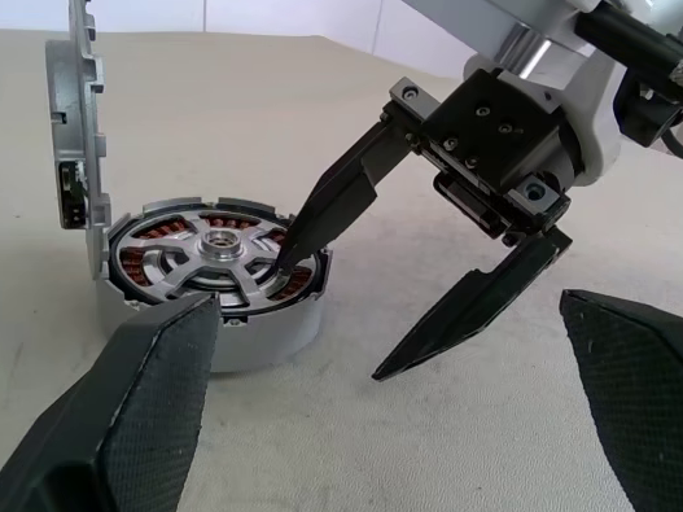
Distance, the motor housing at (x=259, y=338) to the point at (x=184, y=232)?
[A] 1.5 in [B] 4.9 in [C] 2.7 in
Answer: [C] 2.7 in
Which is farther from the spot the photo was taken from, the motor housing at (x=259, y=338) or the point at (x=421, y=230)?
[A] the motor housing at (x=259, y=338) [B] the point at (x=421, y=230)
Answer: [B] the point at (x=421, y=230)
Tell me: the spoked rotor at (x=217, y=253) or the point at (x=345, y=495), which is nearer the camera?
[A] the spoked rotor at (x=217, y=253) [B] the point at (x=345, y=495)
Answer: [B] the point at (x=345, y=495)
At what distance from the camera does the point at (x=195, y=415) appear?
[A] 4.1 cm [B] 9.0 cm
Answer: [B] 9.0 cm
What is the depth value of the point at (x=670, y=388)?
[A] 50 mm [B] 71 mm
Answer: [B] 71 mm
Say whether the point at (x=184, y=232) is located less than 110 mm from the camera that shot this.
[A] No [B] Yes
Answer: [A] No
